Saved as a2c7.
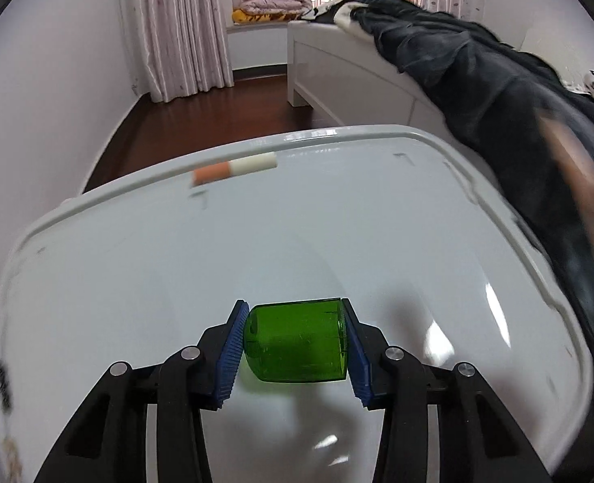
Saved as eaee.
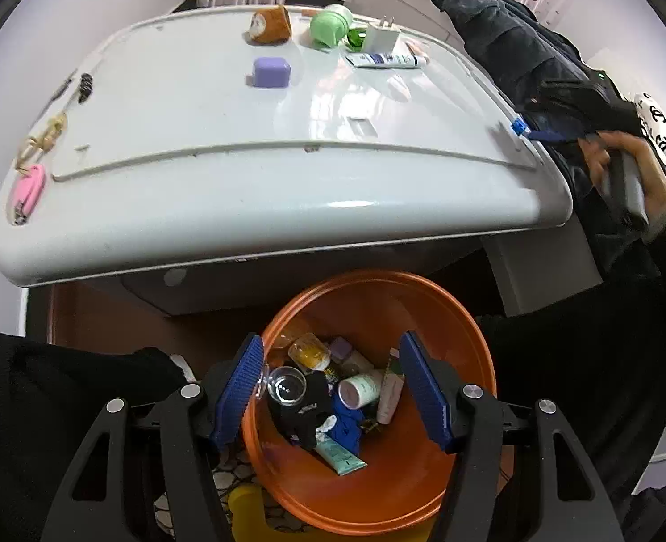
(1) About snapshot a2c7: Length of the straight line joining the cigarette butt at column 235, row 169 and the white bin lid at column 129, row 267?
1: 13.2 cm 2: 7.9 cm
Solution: 1
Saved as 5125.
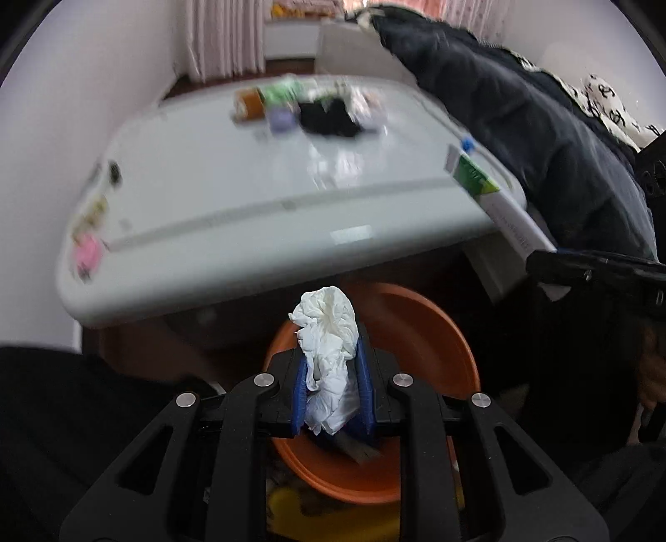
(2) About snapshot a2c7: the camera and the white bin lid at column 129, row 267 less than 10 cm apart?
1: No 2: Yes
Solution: 1
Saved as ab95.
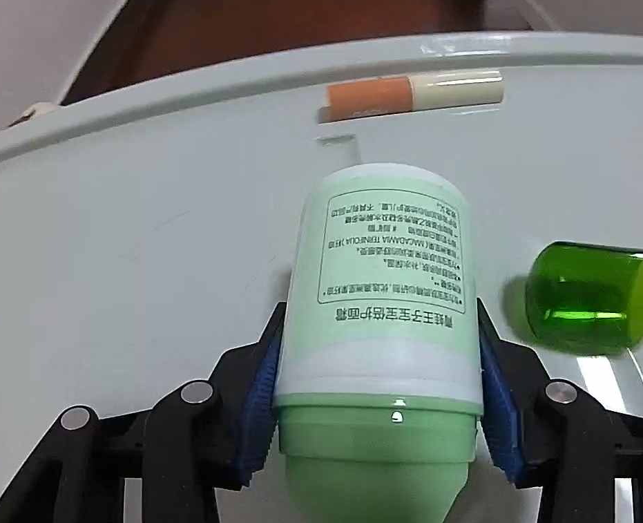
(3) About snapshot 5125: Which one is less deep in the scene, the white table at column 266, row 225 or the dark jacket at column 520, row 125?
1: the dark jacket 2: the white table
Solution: 2
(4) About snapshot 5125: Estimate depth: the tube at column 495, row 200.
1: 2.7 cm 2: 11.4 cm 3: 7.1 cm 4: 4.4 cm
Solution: 2
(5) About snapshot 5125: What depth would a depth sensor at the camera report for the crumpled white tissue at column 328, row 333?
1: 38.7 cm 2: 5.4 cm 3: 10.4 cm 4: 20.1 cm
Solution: 3
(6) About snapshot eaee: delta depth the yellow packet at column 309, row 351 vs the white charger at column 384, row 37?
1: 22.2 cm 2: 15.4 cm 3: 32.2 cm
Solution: 2
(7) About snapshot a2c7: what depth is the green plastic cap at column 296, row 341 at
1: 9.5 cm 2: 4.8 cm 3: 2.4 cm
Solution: 1
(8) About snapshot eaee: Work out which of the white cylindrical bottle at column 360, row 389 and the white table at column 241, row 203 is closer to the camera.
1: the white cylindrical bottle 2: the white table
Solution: 2
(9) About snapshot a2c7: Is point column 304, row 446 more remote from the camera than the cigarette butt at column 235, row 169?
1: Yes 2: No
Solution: 2
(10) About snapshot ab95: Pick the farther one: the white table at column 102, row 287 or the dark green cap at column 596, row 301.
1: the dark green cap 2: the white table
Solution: 2
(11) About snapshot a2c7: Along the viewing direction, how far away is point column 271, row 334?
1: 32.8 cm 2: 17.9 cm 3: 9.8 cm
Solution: 3
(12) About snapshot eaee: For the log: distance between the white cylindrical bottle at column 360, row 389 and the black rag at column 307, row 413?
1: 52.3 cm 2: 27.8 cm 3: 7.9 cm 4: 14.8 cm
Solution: 3
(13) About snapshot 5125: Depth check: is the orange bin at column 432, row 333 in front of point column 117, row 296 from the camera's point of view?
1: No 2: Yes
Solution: 1
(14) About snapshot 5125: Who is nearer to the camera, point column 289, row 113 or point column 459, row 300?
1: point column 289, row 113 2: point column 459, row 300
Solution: 1
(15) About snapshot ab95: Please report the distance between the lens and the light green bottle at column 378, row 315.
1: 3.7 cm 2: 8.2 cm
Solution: 2
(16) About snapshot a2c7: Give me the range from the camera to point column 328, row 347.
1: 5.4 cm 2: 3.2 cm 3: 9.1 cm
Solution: 3
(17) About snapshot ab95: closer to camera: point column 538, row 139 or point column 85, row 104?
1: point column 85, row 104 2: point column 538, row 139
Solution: 2
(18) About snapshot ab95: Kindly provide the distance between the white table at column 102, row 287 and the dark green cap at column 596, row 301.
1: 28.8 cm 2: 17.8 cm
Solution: 2
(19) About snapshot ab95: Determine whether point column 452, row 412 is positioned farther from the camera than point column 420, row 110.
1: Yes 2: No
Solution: 2
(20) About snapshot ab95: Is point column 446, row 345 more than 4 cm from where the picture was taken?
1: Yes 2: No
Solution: 1
